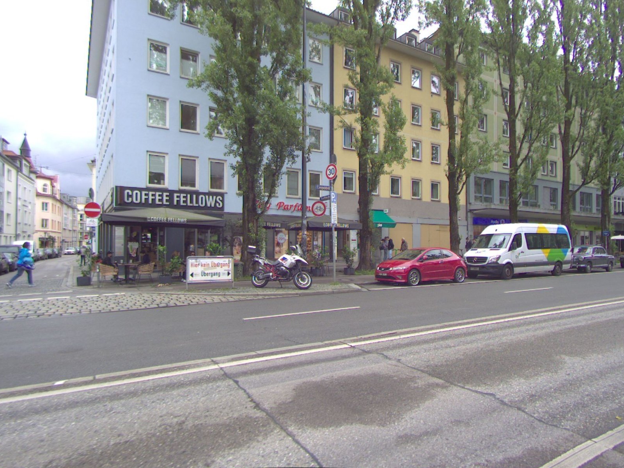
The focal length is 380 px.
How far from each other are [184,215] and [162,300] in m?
5.50

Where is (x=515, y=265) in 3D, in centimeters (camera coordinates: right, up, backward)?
(945, -140, -1817)

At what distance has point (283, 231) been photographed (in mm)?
24710

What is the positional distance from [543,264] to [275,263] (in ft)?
47.2

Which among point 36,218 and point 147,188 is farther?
point 36,218

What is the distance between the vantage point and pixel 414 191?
104 ft

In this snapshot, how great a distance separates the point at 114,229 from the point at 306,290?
41.0ft

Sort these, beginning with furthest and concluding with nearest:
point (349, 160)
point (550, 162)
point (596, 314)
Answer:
point (550, 162) → point (349, 160) → point (596, 314)

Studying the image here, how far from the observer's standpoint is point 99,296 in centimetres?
1026

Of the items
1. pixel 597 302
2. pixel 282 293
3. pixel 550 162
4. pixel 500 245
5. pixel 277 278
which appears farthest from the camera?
pixel 550 162

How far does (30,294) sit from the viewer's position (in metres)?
10.4

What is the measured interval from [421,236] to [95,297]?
25724mm

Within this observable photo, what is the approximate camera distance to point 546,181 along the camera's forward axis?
40975 millimetres

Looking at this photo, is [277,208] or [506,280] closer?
[506,280]

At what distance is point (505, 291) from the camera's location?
11583 millimetres

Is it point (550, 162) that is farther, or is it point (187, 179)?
point (550, 162)

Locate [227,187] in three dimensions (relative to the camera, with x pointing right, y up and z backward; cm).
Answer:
(-504, 266, -2262)

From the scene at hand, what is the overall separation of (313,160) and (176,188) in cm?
938

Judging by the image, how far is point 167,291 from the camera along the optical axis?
1112cm

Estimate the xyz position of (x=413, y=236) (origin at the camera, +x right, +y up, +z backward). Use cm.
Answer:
(806, -18, -3071)

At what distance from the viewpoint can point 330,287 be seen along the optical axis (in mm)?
12507

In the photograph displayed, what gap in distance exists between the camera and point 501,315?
276 inches

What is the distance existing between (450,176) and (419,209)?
7.11 m
